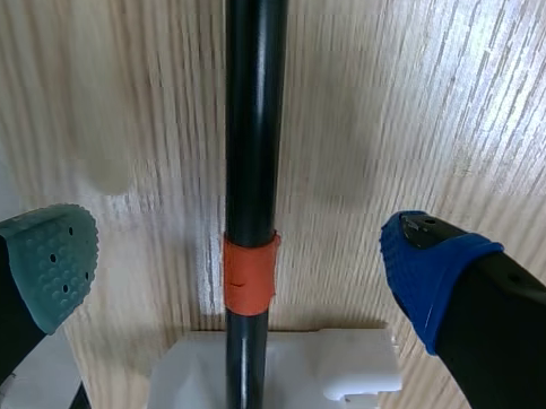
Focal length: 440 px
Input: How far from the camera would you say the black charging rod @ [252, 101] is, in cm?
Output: 8.5 centimetres
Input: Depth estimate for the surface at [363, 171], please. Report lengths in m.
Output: 0.121 metres
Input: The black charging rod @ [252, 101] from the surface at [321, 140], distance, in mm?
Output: 35 millimetres
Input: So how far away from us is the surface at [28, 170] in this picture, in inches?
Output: 4.7 inches
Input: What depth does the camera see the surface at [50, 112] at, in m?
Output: 0.111 metres
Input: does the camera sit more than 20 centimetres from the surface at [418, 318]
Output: no
